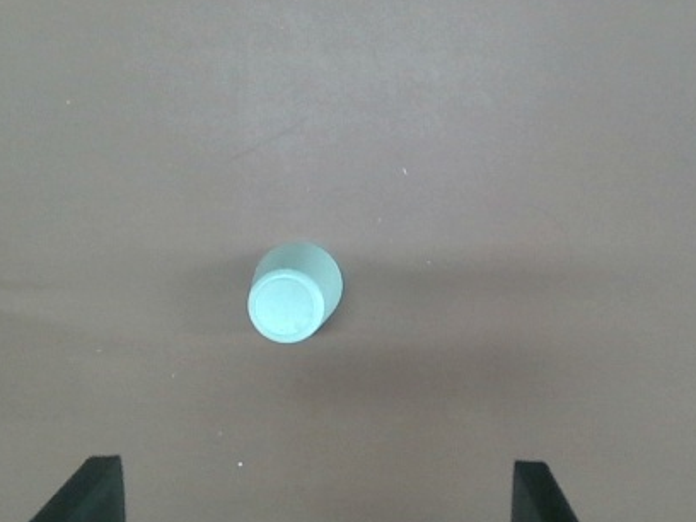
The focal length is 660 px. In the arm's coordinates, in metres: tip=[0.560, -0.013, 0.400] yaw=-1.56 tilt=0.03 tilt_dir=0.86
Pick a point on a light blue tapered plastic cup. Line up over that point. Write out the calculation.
Light blue tapered plastic cup: at (294, 294)
Where the gripper would land: (361, 259)
Error right in the image: about -0.046 m
Error up in the image: about -0.013 m
Image right, in the arm's axes = (cos(yaw), sin(yaw)) = (cos(-1.56), sin(-1.56)) = (0.011, -1.000)
Image up, in the arm's axes = (-sin(yaw), cos(yaw)) = (1.000, 0.011)
Move = error right * image right + error up * image up = -0.046 * (0.011, -1.000) + (-0.013) * (1.000, 0.011) = (-0.014, 0.046) m
Target = tip + move = (0.560, -0.013) + (-0.014, 0.046) = (0.546, 0.033) m
Distance to move = sqrt((-0.014)^2 + 0.046^2) = 0.048 m
Lined up before the move (within 0.02 m)? 0.048 >= 0.02, so no
